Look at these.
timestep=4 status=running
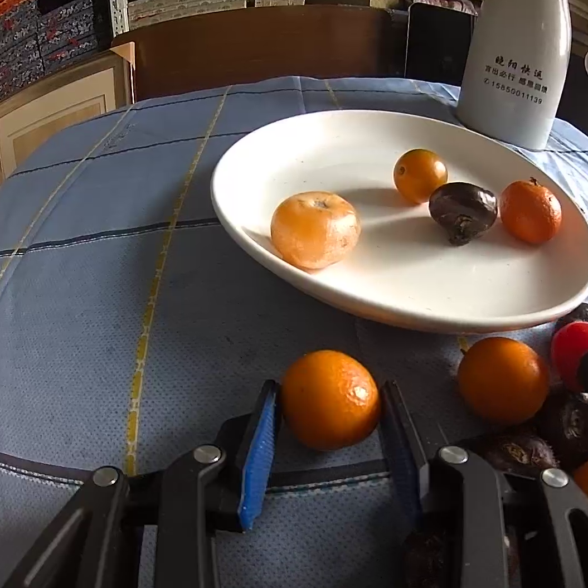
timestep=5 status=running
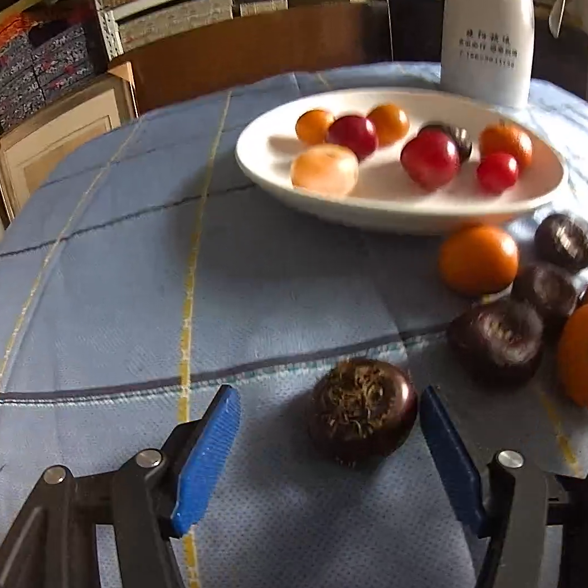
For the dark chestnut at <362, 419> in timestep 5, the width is 3.7 cm.
